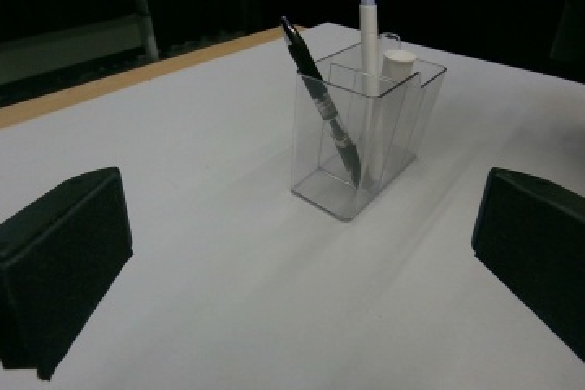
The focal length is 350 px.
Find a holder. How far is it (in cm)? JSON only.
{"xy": [384, 106], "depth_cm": 21.8}
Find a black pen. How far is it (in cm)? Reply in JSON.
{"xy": [298, 51], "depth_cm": 22.2}
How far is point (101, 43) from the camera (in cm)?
165.4
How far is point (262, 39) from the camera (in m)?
0.66
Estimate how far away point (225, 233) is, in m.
0.26
